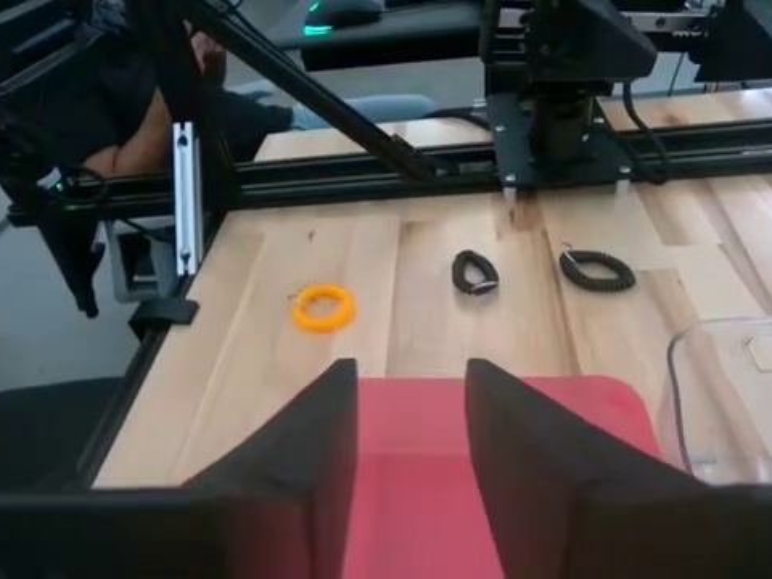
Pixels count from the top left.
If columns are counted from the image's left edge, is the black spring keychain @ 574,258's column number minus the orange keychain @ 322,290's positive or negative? positive
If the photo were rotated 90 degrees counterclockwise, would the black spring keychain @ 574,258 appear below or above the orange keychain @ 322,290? above
